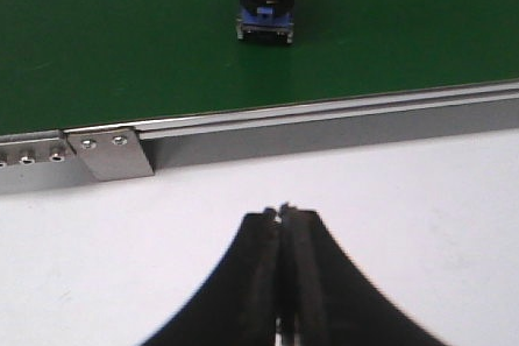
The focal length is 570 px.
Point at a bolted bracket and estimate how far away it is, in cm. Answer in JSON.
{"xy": [111, 153], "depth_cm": 31.2}
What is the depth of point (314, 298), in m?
0.083
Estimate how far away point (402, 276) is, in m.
0.330
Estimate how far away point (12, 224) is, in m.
0.336
